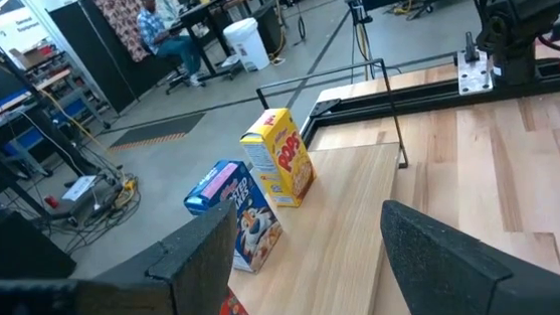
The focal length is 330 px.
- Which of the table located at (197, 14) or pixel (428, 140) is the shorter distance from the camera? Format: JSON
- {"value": "pixel (428, 140)"}
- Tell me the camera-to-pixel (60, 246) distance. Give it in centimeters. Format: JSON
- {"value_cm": 256}
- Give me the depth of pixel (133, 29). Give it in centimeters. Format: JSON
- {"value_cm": 511}
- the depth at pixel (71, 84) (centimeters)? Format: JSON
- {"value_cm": 456}
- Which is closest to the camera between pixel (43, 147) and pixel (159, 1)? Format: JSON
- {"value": "pixel (43, 147)"}
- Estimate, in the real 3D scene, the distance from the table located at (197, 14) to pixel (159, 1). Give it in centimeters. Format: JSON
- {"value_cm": 119}
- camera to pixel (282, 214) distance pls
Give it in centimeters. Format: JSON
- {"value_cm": 46}
